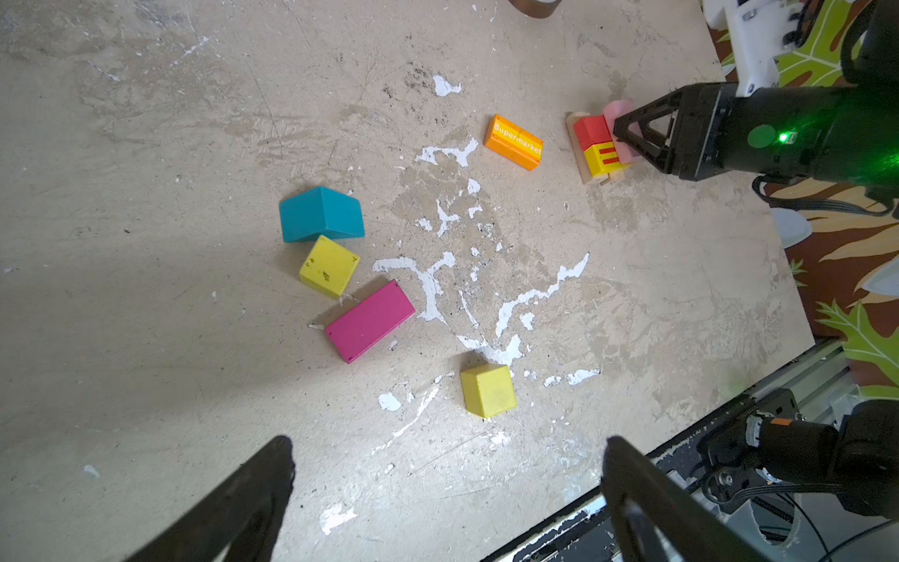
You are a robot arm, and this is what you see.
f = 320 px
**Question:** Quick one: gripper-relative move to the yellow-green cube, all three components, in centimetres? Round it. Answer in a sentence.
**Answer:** It's 8 centimetres to the left, 0 centimetres up and 13 centimetres forward.

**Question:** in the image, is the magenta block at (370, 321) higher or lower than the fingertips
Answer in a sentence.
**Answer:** In the image, the magenta block at (370, 321) appears higher than the fingertips.

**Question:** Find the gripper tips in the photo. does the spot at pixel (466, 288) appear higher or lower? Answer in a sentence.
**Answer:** In the photo, the spot at pixel (466, 288) appears higher than the gripper tips.

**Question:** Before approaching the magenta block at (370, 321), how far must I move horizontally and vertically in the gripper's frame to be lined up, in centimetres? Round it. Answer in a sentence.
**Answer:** The sideways and vertical offset from the gripper's axis to the magenta block at (370, 321) is 5 centimetres to the left and 4 centimetres down.

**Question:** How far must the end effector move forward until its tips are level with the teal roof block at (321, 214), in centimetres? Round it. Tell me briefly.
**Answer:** Around 15 centimetres to go.

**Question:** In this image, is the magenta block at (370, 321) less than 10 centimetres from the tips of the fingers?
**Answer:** no

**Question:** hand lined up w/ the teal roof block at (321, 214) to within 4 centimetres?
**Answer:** no

